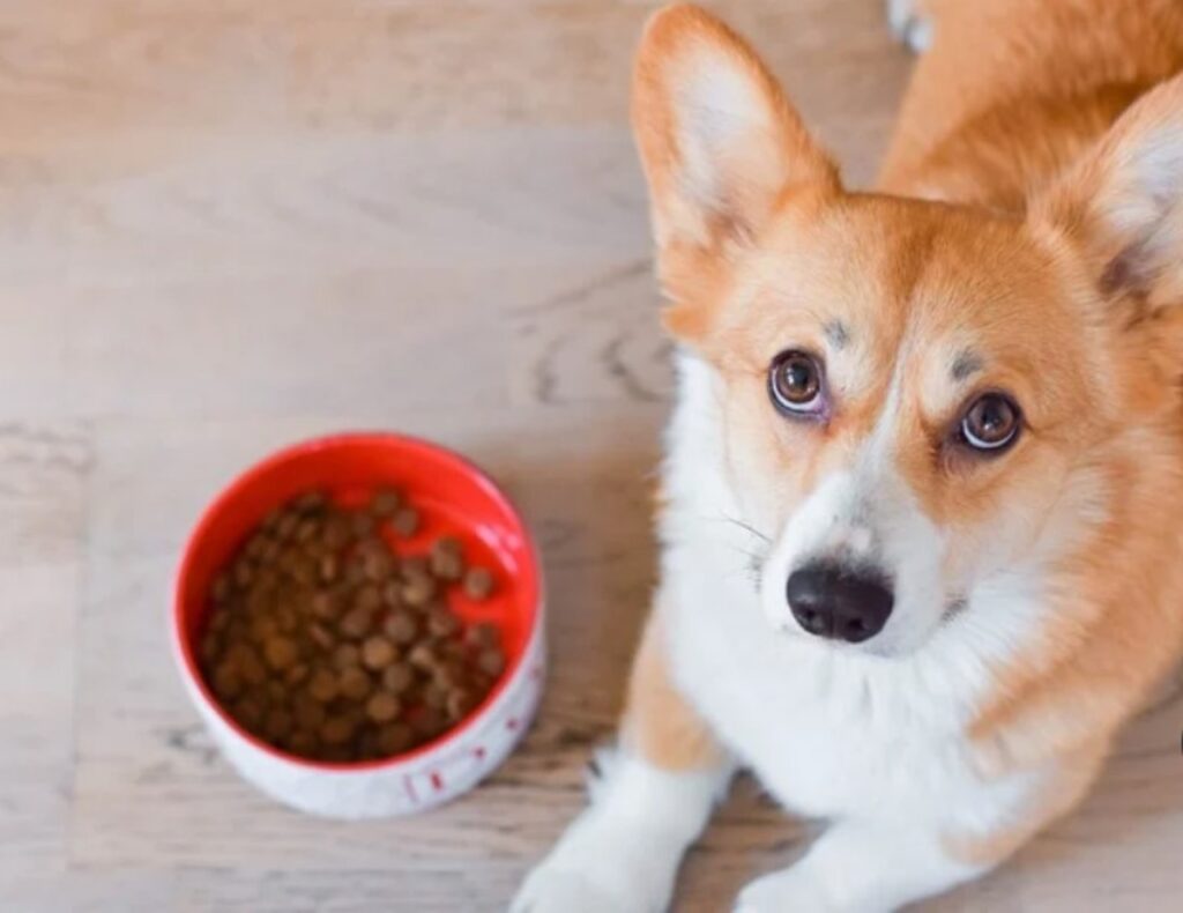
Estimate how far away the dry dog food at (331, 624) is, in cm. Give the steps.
Endpoints: (194, 643), (502, 643)
Actual size ≈ 11.5 cm
Apparent size = 502 - 194 = 308 px
Focal length ≈ 3160 px
Distance from the camera = focal length × actual size / apparent size = 3160 × 11.5 / 308 = 118.0 cm
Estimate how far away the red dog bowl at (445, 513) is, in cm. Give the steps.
Endpoints: (356, 432), (356, 820)
Actual size ≈ 14.4 cm
Apparent size = 820 - 432 = 388 px
Distance from the camera = focal length × actual size / apparent size = 3160 × 14.4 / 388 = 117.3 cm
